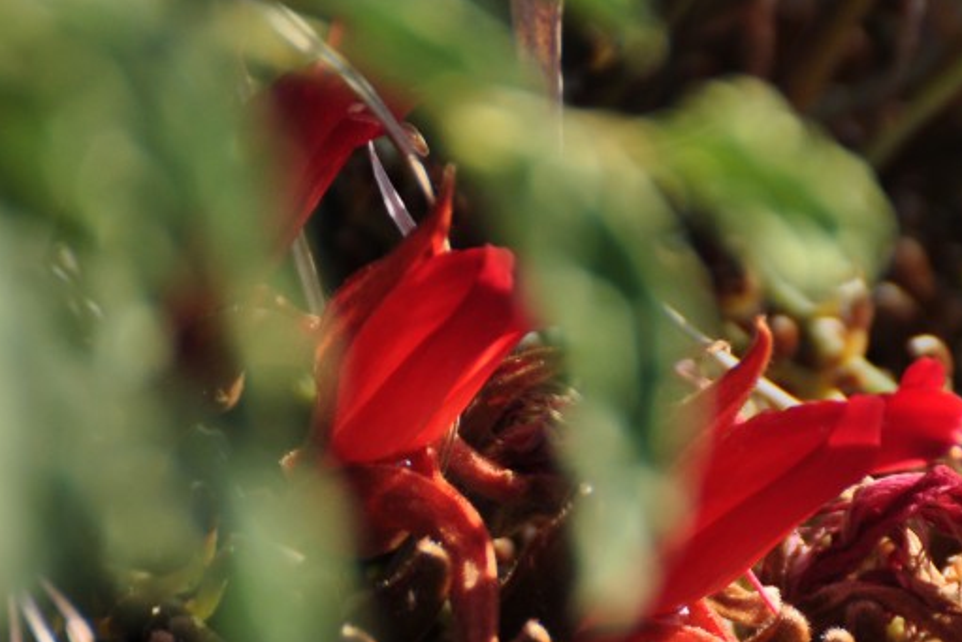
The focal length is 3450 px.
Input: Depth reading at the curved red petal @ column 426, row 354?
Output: 7.9 inches
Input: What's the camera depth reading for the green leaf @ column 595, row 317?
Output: 5.8 inches
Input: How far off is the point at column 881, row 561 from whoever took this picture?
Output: 8.7 inches
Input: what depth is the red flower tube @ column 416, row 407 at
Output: 8.0 inches
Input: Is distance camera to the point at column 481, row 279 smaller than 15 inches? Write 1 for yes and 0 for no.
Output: 1
